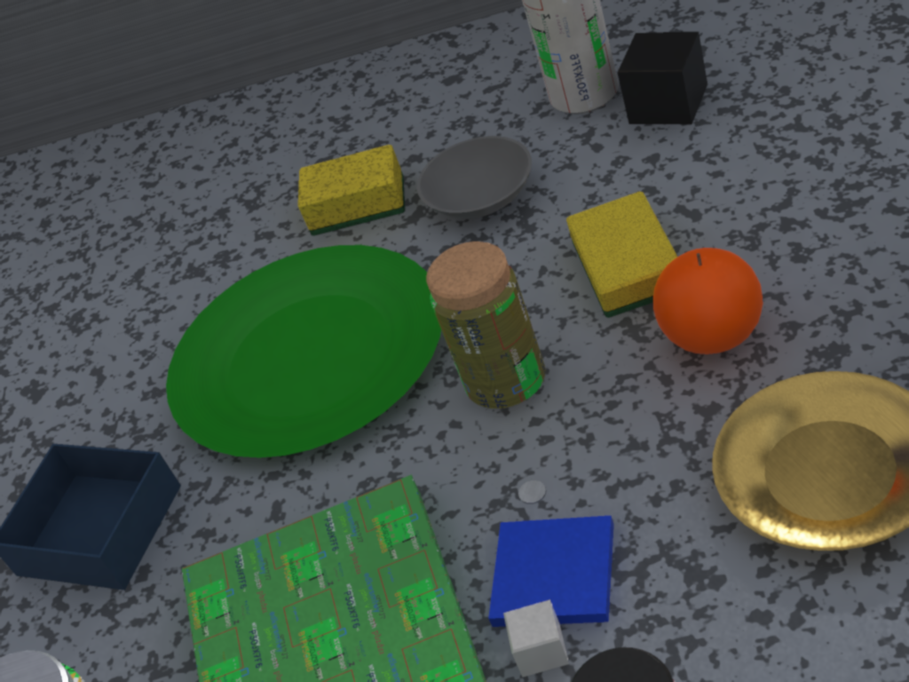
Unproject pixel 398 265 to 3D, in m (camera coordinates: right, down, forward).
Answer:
(-0.047, -0.064, 1.135)

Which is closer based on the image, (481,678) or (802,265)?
(481,678)

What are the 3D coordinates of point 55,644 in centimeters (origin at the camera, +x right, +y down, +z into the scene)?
(-28.5, 21.7, 96.3)

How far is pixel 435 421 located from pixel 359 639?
205 millimetres

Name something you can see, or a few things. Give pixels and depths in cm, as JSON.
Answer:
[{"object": "plate", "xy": [303, 351], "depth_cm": 110.6}, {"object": "coin", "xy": [532, 492], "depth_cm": 93.9}]

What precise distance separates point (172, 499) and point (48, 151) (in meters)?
0.581

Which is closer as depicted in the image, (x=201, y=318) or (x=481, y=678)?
(x=481, y=678)

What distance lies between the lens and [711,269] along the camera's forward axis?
94.6 centimetres

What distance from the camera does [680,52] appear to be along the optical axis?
1.163 m

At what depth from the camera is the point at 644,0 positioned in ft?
4.413

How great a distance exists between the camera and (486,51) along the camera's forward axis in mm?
1359

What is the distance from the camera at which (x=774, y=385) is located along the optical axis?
926mm

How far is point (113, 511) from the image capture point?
103.7cm

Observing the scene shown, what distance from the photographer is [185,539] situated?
100.0 cm

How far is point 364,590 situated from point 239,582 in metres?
0.095

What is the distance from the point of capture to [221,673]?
876 millimetres

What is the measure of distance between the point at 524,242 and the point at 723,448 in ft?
0.998

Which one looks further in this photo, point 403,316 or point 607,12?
point 607,12
